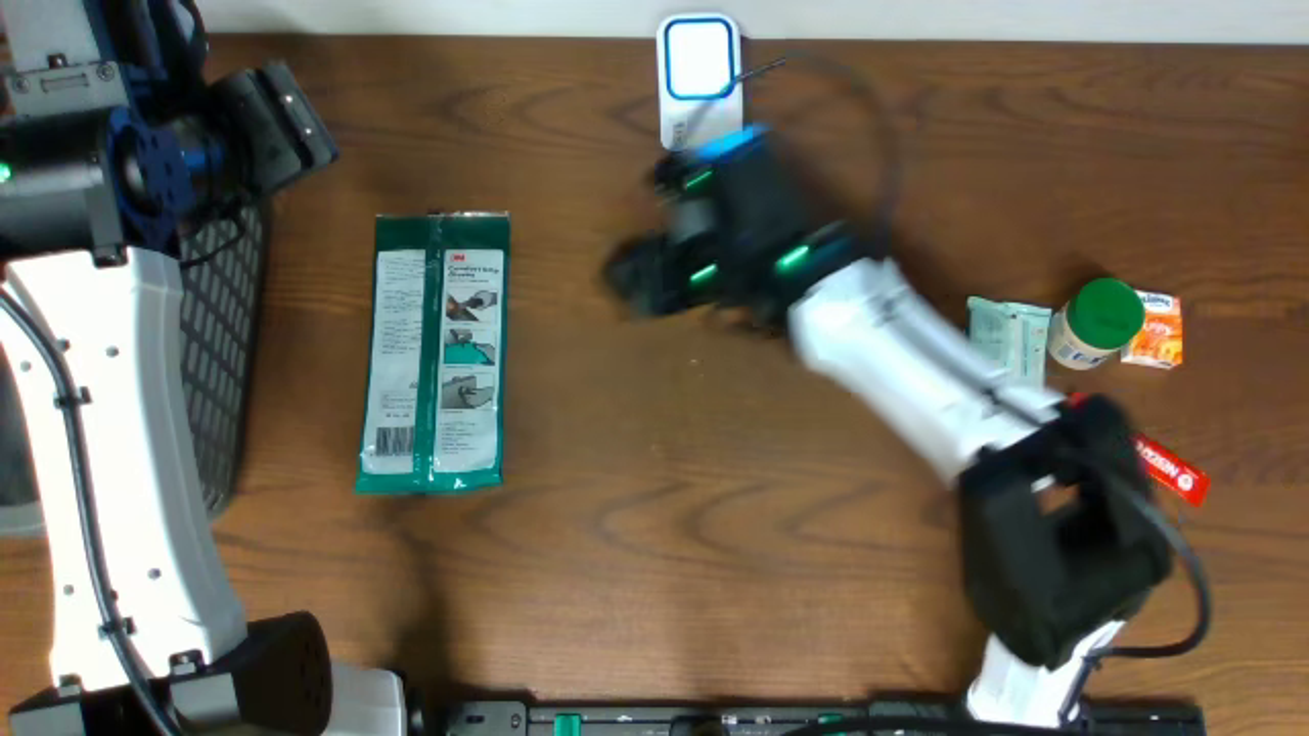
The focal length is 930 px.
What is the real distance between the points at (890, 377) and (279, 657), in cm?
35.4
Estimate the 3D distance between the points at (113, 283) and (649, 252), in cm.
43.7
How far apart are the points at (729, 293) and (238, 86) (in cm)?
36.4
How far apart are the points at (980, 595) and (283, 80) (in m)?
0.509
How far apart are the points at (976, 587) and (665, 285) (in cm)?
35.7
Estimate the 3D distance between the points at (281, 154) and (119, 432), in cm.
23.0
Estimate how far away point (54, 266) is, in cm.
38.0
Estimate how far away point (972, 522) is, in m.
0.480
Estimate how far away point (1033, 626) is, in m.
0.476
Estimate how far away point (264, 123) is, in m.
0.548
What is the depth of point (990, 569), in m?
0.489
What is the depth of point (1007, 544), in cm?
46.0
